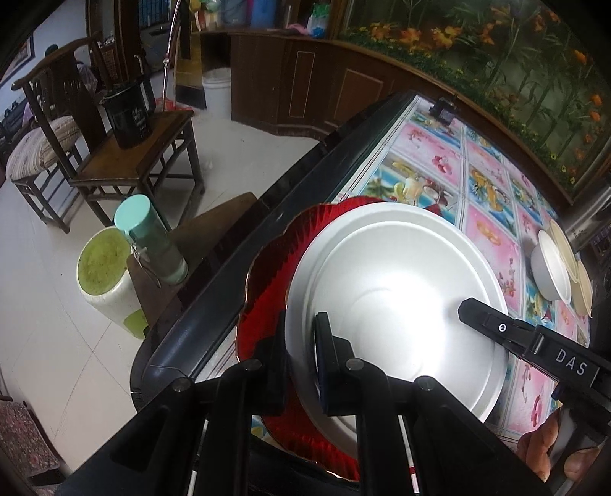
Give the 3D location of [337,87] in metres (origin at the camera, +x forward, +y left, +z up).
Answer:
(1.073, -0.201, 0.979)

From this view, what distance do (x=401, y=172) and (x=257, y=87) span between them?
4.389 ft

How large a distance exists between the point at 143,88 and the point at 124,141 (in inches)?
7.98

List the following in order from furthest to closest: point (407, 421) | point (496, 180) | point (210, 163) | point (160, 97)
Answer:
point (160, 97) > point (210, 163) > point (496, 180) > point (407, 421)

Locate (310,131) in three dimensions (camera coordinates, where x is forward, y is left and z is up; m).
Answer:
(1.386, -0.053, 0.835)

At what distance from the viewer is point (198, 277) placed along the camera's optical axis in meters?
0.175

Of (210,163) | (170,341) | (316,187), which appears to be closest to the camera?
(170,341)

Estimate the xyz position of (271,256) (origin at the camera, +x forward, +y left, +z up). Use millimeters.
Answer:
(142, 19, 1)

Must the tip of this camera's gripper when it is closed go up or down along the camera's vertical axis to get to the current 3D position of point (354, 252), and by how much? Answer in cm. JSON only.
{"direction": "up", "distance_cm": 3.8}

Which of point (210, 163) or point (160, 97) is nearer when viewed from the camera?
point (210, 163)

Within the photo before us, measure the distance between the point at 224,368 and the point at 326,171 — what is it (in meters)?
0.213

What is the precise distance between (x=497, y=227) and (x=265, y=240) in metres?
0.332

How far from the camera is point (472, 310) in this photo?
11.9 centimetres

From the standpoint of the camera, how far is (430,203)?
0.252 meters

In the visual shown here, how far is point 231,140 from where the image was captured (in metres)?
1.327

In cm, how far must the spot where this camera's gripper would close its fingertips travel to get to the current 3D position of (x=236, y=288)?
6.3

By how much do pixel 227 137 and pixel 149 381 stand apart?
60.96 inches

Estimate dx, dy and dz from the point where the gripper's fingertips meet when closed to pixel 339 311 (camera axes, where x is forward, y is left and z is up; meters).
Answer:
(0.009, -0.023, 0.003)

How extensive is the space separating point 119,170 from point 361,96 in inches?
47.97

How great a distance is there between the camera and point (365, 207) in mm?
125

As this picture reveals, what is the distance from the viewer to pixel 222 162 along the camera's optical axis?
4.000ft

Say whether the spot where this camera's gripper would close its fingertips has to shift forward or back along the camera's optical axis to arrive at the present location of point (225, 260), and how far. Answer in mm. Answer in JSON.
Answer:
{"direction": "forward", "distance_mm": 50}

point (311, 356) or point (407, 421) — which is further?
point (311, 356)

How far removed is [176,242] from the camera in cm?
44.4

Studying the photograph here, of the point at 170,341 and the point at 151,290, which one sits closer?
the point at 170,341

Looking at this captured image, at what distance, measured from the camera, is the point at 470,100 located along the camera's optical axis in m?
0.756

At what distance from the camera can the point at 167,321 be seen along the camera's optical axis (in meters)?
0.155
